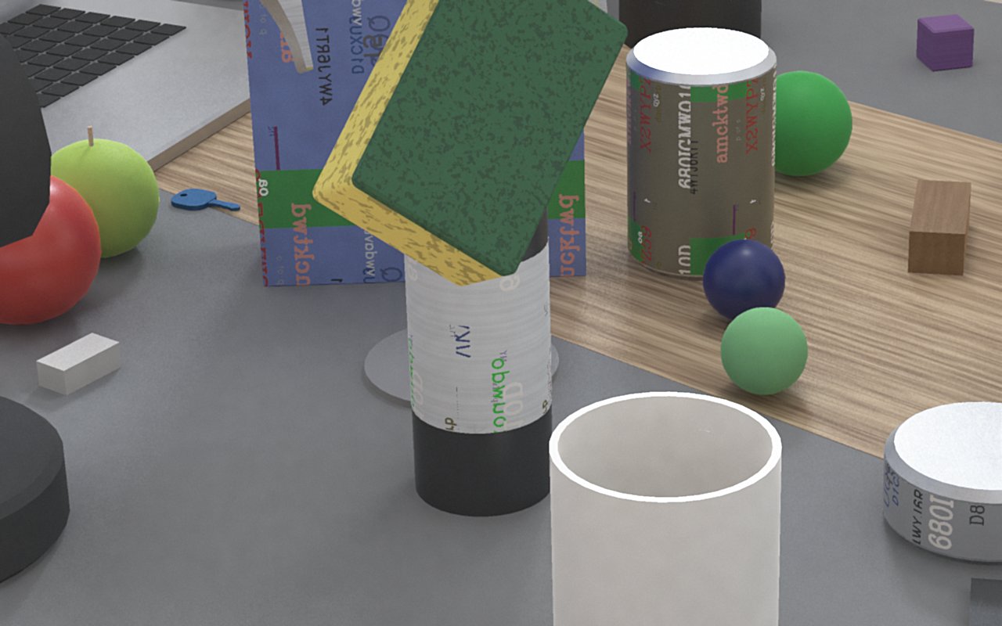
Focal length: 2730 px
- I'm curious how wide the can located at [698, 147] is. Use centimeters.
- 7.3 cm.
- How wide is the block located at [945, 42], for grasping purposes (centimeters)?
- 3.4 cm.
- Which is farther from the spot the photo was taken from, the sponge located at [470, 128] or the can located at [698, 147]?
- The can.
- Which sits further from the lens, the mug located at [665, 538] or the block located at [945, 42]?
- The block.
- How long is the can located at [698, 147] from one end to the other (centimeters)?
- 12.7 cm.
